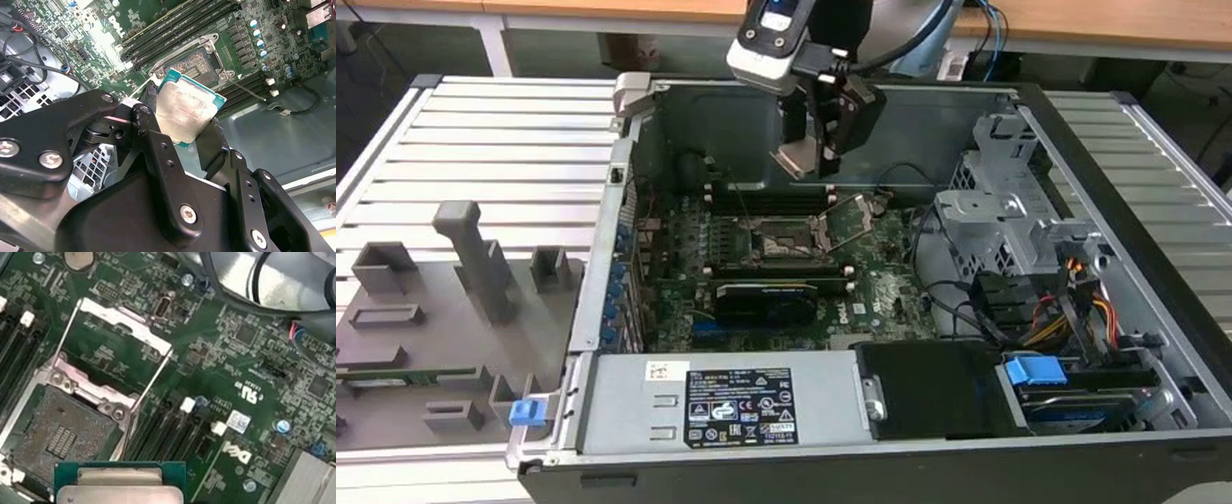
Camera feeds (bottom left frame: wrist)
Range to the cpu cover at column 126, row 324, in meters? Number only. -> 0.303
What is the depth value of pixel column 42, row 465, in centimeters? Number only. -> 29.4
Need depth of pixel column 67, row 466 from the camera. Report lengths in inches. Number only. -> 6.2
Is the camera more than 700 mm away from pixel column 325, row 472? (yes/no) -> No
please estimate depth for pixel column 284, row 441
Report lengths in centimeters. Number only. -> 31.5
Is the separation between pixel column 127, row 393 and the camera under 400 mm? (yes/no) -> Yes
